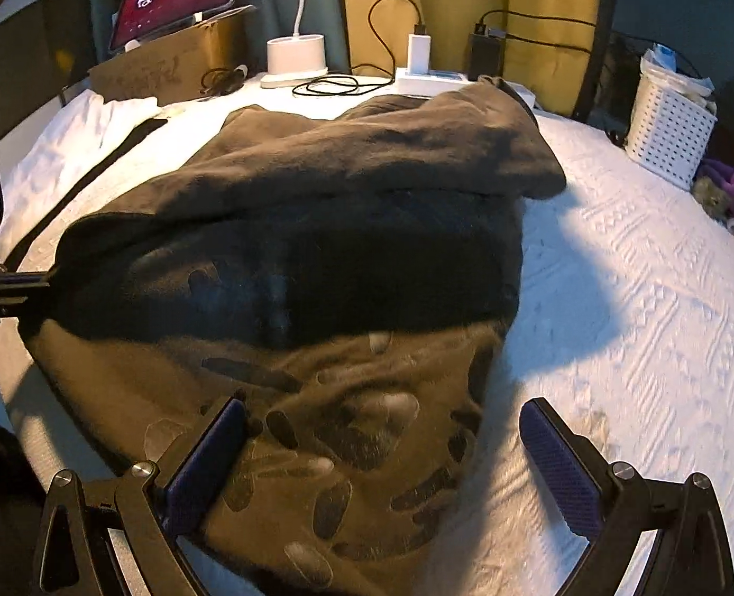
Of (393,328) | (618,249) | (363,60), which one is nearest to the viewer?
(393,328)

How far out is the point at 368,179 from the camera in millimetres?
131

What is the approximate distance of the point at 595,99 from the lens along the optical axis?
0.307 metres

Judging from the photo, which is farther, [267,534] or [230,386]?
[230,386]

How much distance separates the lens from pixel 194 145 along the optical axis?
28.4cm

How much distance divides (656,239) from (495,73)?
293 mm

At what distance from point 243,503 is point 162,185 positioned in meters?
0.148

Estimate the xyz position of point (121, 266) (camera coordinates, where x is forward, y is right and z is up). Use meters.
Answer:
(0.125, -0.119, 0.016)

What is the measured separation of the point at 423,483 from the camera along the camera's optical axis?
0.082m

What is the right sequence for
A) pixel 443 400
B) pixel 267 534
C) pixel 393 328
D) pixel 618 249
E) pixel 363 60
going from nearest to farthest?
pixel 267 534 < pixel 443 400 < pixel 393 328 < pixel 618 249 < pixel 363 60

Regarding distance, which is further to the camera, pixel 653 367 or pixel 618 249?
pixel 618 249

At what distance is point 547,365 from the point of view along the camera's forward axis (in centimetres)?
12.4

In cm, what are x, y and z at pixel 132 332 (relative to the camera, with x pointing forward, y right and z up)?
(12.0, -10.7, -1.4)

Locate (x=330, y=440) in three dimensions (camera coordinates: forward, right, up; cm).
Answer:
(9.8, -1.2, -4.6)

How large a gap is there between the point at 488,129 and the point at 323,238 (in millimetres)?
97

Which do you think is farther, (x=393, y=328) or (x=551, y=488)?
(x=393, y=328)

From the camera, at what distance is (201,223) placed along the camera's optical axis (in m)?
0.137

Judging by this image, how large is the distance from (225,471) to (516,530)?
10.1cm

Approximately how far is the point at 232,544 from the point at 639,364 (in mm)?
186

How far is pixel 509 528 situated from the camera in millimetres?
84

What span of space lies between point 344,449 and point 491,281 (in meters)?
0.089

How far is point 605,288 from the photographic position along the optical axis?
150mm

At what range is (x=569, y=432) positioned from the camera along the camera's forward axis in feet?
0.256
